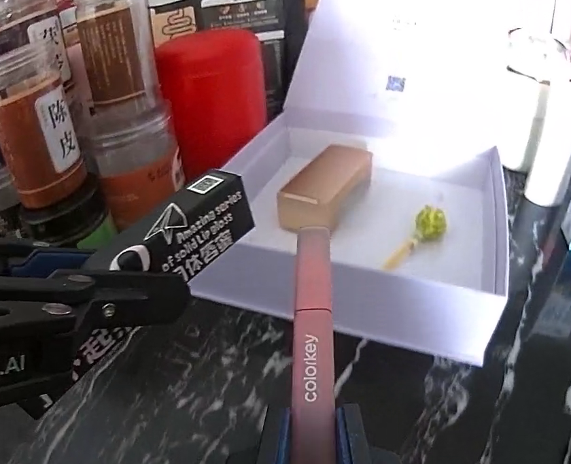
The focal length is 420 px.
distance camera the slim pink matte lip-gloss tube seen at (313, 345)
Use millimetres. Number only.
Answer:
128
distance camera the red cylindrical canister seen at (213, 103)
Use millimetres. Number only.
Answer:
353
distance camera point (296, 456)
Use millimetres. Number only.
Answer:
105
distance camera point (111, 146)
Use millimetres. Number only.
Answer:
303
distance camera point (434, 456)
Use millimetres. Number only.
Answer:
193
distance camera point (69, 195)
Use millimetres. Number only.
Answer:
288
